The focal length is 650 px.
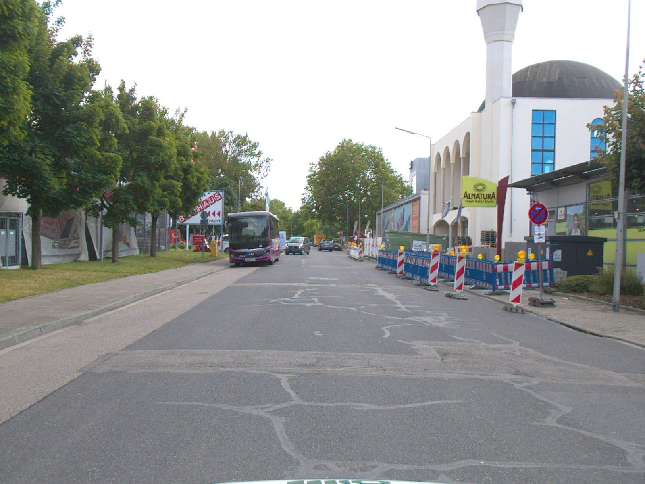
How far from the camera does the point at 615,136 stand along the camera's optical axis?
61.4 feet

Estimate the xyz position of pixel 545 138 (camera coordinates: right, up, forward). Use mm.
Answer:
(16320, 7202, 48177)

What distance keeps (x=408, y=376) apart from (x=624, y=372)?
3137 millimetres

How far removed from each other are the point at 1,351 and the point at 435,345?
649 cm

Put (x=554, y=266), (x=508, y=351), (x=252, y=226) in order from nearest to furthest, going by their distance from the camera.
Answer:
(x=508, y=351) < (x=554, y=266) < (x=252, y=226)

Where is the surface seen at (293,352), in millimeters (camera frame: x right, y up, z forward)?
(-407, -1460, 9021)

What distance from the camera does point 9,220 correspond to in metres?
25.8

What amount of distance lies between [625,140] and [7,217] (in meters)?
22.2

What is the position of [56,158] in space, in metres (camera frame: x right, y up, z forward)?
(-9.55, 2.84, 23.05)

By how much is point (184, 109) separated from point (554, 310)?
3178 cm

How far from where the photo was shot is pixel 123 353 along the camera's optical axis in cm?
889

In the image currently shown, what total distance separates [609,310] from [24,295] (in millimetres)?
14807

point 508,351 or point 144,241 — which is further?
point 144,241

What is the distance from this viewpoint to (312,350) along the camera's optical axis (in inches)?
362

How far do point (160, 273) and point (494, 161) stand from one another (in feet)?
101

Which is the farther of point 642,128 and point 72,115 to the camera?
point 72,115

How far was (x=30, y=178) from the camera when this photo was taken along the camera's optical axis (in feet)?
69.4

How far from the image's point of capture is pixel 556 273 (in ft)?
79.5

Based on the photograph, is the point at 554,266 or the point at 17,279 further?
the point at 554,266

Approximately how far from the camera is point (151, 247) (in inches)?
1976

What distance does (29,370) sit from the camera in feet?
25.9

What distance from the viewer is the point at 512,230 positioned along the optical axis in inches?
1898

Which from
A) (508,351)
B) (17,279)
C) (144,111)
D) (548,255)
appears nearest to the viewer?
(508,351)
